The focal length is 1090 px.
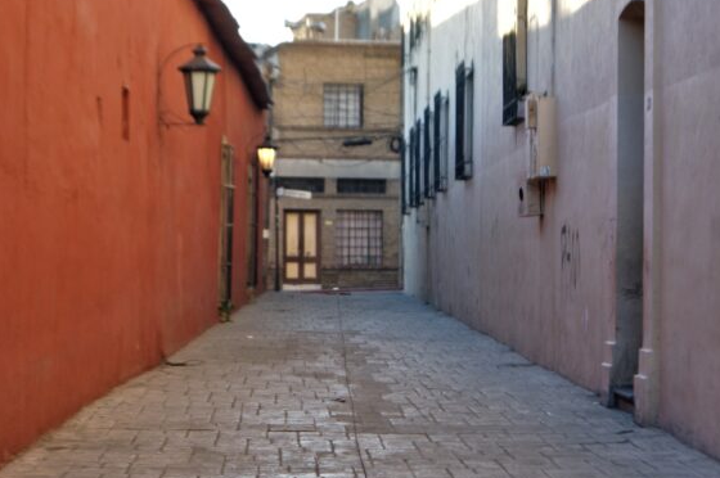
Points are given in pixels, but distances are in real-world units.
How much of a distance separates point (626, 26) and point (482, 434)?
3436mm

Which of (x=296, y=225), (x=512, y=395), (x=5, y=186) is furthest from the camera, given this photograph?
(x=296, y=225)

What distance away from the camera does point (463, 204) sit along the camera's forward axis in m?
17.1

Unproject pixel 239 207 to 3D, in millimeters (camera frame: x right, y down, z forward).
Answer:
(-2273, -596, 20461)

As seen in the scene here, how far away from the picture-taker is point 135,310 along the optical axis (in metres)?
10.0

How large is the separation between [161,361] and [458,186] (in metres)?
7.81

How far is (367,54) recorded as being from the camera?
114 ft

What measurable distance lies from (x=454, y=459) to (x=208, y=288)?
378 inches

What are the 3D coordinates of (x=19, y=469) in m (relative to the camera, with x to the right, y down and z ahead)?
(-1.85, 1.26, 5.87)

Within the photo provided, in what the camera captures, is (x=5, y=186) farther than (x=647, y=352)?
No

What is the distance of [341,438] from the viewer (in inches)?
277

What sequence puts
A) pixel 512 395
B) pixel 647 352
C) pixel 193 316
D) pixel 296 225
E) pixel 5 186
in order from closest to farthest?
pixel 5 186
pixel 647 352
pixel 512 395
pixel 193 316
pixel 296 225

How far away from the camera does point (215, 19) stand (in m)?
15.2

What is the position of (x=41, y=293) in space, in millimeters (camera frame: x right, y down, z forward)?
(-1998, 343, 6762)

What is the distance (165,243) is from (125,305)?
7.27 ft

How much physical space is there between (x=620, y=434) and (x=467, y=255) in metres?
9.76

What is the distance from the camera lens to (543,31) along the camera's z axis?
11.1 metres

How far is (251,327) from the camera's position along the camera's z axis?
1616 centimetres

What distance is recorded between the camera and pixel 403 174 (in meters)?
30.1

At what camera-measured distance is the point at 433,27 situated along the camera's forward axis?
854 inches

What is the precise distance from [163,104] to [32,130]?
16.6ft

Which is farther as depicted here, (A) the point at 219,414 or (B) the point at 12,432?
(A) the point at 219,414
